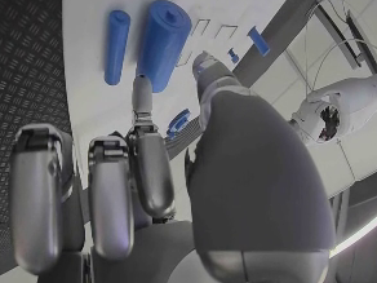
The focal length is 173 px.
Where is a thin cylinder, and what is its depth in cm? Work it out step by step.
Pixel: (116, 44)
Opposite edges: (114, 85), (119, 10)
Apparent size = √((119 − 114)² + (85 − 10)²) = 75 px
Physical size ≈ 4.9 cm
Depth = focal length × physical size ÷ apparent size = 173 × 4.9 ÷ 75 = 11.3 cm
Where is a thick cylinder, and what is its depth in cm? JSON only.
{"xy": [163, 41], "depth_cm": 11.6}
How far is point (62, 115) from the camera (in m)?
0.144
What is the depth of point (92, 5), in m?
0.088
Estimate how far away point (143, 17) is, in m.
0.124
